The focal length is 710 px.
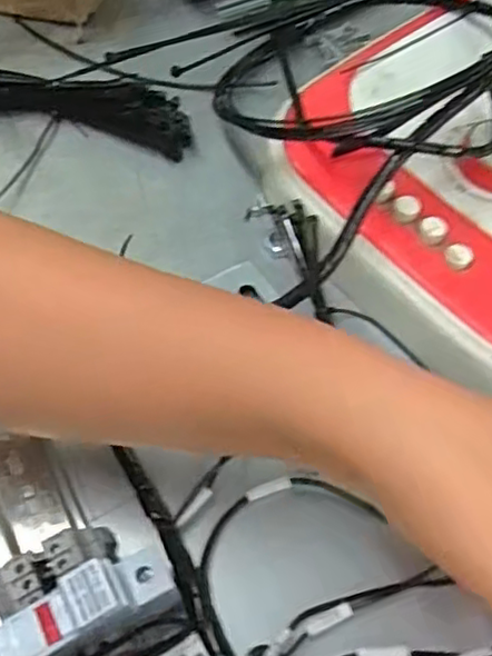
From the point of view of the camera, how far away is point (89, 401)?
241mm

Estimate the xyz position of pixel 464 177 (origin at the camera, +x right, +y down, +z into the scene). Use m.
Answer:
(0.116, -0.081, 0.377)

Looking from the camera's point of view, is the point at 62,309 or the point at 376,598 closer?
the point at 62,309

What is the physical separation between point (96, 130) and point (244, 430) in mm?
288

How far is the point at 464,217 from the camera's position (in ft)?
1.211

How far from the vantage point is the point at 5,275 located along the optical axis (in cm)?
23.3

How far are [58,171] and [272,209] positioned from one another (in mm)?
143

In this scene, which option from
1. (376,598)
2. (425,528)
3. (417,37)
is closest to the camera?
(425,528)

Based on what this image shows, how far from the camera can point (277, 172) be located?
0.403m

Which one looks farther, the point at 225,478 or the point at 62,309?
the point at 225,478

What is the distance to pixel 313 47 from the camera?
494mm

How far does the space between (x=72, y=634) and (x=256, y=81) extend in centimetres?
35.8

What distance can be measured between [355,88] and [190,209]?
12.2 cm

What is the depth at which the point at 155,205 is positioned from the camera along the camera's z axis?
0.437m

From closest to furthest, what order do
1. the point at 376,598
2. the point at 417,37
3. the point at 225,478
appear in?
the point at 376,598 → the point at 225,478 → the point at 417,37

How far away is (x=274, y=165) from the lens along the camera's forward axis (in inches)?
15.91

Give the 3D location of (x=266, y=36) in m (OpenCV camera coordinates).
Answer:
(0.015, -0.205, 0.481)

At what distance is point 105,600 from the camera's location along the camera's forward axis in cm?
25.0

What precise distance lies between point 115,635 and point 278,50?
380 millimetres

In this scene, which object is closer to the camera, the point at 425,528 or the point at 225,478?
the point at 425,528

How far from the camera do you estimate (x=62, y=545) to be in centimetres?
27.6

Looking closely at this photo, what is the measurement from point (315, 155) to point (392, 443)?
0.209m

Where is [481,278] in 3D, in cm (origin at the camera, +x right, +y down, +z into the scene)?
(11.6, -2.6, 35.7)
